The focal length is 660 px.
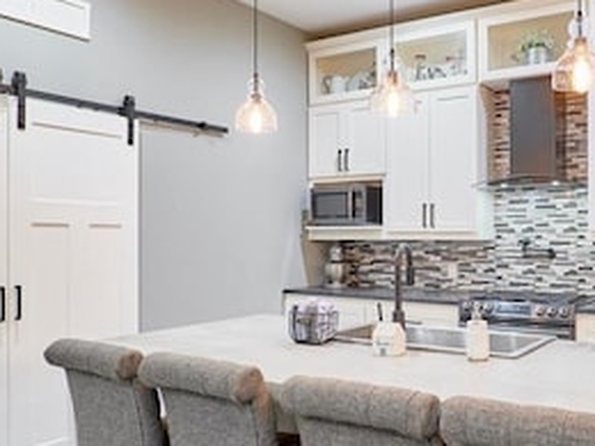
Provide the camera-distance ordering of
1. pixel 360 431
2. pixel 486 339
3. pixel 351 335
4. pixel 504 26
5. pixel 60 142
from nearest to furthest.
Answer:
1. pixel 360 431
2. pixel 486 339
3. pixel 351 335
4. pixel 60 142
5. pixel 504 26

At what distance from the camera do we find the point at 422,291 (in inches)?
182

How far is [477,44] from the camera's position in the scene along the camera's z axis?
438cm

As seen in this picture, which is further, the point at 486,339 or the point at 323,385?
the point at 486,339

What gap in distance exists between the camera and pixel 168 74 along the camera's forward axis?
4.26 metres

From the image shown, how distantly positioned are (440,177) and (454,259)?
688mm

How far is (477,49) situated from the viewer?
4.38m

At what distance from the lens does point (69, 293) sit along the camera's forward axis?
372 centimetres

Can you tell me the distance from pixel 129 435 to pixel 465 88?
320cm

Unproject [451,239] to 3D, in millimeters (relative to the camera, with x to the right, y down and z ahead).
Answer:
(1120, 116, 4603)

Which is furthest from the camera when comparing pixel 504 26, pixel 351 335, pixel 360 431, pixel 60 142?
pixel 504 26

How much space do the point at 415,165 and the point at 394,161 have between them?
17 centimetres

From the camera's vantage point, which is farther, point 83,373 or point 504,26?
point 504,26

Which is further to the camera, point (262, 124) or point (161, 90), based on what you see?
point (161, 90)

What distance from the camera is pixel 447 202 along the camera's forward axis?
4.52 metres

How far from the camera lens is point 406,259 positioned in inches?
101

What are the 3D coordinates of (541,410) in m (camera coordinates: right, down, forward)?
(0.52, 0.40, 1.32)

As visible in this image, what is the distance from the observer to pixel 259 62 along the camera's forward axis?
488cm

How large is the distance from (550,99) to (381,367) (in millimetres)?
2723

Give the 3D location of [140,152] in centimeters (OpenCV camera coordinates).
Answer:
(-90, -42, 409)

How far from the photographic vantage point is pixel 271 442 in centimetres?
192

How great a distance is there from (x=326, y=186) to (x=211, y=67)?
50.8 inches

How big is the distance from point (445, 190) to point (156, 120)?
1.95 meters
